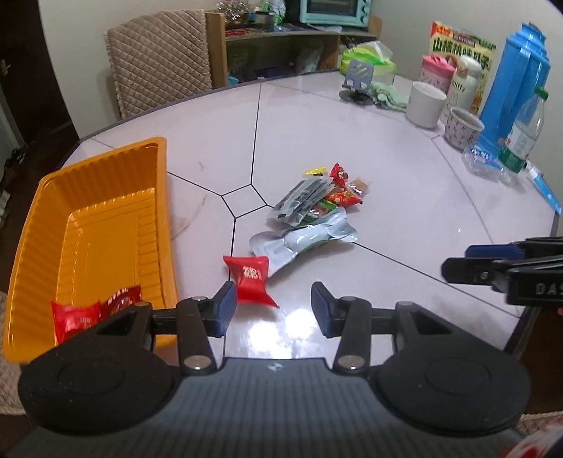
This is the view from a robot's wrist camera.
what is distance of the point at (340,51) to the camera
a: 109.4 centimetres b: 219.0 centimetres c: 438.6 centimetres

a

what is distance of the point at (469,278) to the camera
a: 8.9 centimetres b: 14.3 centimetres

b

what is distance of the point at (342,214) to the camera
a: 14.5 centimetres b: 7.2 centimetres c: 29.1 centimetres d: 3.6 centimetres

c

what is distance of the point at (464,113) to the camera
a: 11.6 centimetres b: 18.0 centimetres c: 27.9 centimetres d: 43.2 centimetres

d

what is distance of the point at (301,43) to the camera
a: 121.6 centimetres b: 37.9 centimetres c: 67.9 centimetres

a

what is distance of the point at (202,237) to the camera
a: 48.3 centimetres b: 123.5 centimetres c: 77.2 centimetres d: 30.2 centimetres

d

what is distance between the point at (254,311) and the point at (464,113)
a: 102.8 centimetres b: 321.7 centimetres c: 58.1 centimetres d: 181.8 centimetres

c

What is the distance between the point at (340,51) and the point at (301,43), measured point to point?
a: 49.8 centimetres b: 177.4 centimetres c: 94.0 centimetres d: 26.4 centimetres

d

